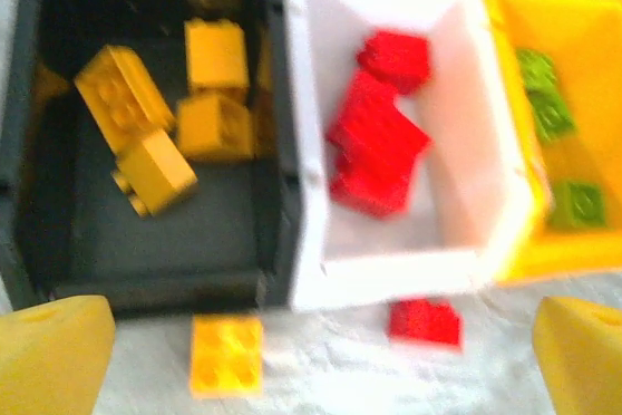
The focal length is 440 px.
Prompt: To reach the yellow-orange lego located at 122,95, does the red lego located at 418,320 need to go left or right, judging by the image?
Response: Left.

Prompt: Horizontally in the image, which side of the white container located at 475,242 is the gripper on?
Response: Left.

Prompt: in this photo, which way does the red lego located at 418,320 have to slide to end up at the yellow brick located at 153,173: right or left?
Response: Left.

Prompt: To be placed on the yellow-orange lego located at 122,95, does the yellow brick located at 153,173 have to go down or up in the frame?
Response: Up.

Prompt: Which way does the red lego located at 418,320 have to go in the picture to reach the yellow-orange lego located at 122,95? Up or down?
Response: Up.

Prompt: From the yellow-orange lego located at 122,95, which vertical direction in the image leads to the white container located at 475,242? Say up or down.
Response: Down.

